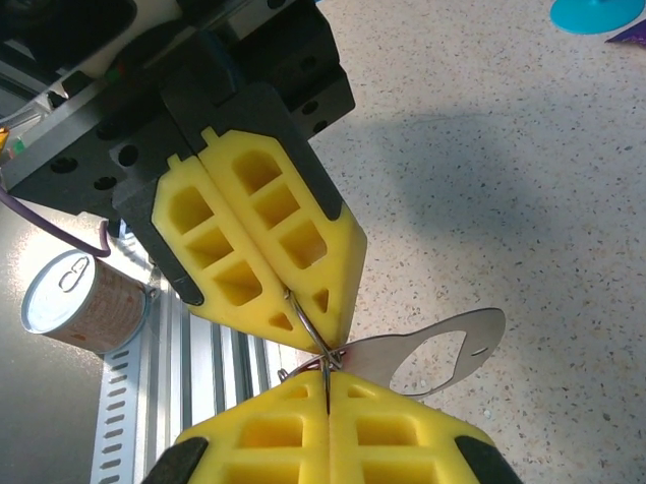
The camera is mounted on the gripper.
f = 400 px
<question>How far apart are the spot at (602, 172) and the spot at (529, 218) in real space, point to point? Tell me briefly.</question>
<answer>Around 0.064 m, point to point.</answer>
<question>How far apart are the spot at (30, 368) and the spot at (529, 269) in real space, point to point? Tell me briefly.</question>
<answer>Around 0.450 m, point to point.</answer>
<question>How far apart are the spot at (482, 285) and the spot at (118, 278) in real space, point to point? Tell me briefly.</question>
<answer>Around 0.294 m, point to point.</answer>
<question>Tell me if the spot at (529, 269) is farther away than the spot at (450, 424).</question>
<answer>yes</answer>
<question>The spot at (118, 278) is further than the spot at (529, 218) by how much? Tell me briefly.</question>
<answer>The spot at (118, 278) sits 0.048 m further back.</answer>
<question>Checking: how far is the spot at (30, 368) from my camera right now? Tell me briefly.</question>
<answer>The depth is 0.379 m.</answer>
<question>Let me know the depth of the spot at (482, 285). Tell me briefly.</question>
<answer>It's roughly 0.279 m from the lens.</answer>
